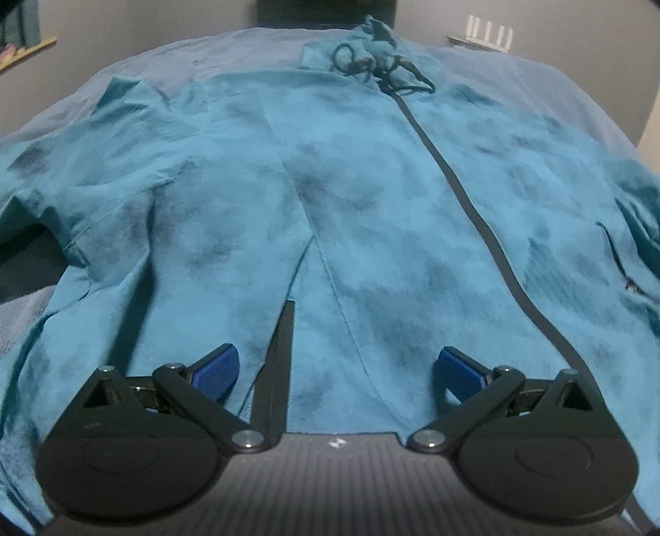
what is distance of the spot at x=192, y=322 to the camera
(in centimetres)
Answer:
15.8
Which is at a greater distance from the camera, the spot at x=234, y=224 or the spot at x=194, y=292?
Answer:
spot at x=234, y=224
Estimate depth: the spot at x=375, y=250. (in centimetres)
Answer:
20.5
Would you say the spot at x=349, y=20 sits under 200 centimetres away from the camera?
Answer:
yes
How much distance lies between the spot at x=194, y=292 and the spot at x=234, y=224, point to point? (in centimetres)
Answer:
5.5
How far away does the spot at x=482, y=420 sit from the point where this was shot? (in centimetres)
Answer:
6.7
